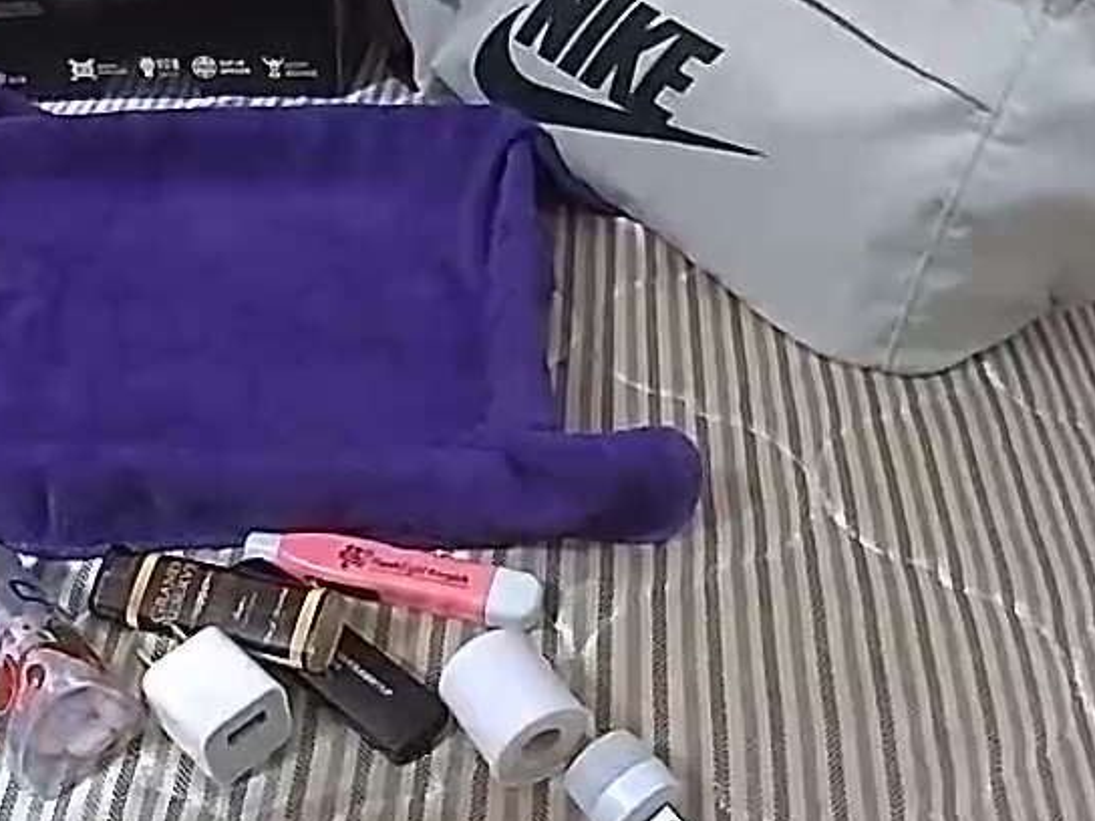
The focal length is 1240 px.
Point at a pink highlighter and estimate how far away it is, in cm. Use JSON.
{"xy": [395, 576], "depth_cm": 35.5}
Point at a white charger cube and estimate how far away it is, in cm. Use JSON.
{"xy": [220, 707], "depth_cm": 30.8}
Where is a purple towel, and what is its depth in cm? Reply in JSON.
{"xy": [129, 335], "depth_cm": 43.4}
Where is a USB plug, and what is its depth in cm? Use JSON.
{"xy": [637, 797], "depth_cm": 29.8}
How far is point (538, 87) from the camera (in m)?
0.465
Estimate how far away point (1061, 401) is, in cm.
43.2
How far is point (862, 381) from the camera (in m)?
0.436
